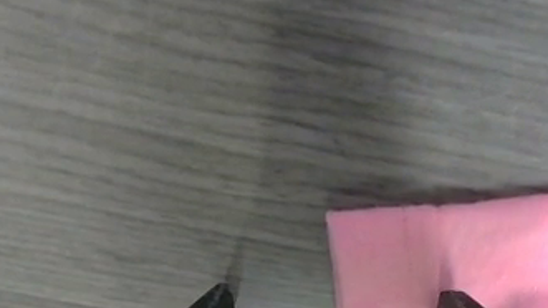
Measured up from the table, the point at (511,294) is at zero centimetres.
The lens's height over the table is thirteen centimetres.
